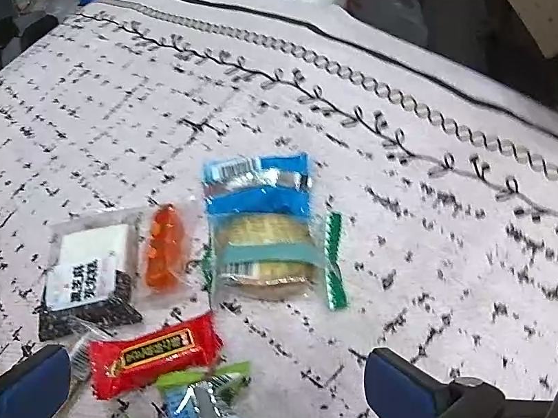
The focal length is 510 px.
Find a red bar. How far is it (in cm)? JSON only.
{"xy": [156, 357], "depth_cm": 25.2}
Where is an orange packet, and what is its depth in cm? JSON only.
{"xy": [164, 250], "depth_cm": 28.6}
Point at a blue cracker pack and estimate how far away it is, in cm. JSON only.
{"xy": [261, 201], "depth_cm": 29.2}
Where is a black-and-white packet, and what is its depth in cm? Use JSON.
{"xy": [91, 281], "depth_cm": 29.2}
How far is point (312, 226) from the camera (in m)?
0.289
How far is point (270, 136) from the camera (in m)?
0.339
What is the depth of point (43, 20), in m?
1.434
